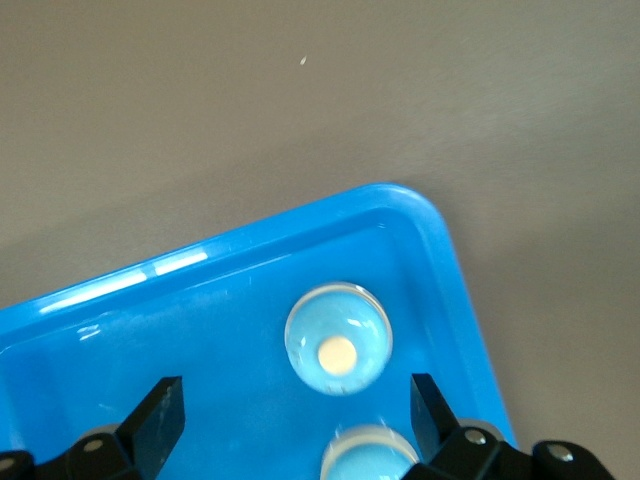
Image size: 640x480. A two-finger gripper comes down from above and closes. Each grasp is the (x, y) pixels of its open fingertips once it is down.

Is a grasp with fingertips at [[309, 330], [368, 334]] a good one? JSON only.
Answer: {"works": false, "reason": "too_narrow"}

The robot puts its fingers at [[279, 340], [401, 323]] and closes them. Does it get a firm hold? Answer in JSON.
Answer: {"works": true}

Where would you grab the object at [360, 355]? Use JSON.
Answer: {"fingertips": [[270, 324], [409, 339]]}

